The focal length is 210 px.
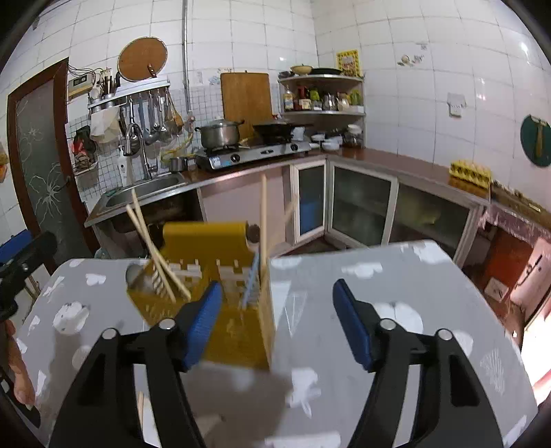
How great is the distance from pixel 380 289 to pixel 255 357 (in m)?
0.235

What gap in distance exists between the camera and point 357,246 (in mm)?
1474

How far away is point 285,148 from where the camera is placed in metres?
1.291

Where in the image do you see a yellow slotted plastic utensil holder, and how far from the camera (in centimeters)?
(238, 310), 16.9 centimeters

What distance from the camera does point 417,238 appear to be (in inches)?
42.02

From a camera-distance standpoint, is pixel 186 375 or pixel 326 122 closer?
pixel 186 375

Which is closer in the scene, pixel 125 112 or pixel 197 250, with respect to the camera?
pixel 197 250

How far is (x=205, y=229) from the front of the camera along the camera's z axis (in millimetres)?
227

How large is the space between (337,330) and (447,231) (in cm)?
104.4

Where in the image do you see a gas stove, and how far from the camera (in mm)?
(255, 153), 1180 mm

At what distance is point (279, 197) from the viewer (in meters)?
1.387

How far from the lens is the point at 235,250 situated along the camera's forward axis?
23.1cm

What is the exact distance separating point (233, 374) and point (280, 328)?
0.314ft

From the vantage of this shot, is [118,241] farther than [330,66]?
No

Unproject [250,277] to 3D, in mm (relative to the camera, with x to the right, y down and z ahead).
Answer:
(-28, 57, 230)

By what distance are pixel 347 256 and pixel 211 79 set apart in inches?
61.85

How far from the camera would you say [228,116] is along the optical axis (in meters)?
1.444

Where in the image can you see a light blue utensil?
[250, 283]

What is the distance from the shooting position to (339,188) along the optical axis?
1.457m

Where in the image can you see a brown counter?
(396, 159)

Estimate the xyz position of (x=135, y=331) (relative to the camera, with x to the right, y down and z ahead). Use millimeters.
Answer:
(-232, 174, 262)

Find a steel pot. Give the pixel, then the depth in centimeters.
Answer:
(220, 133), 112.5 centimeters
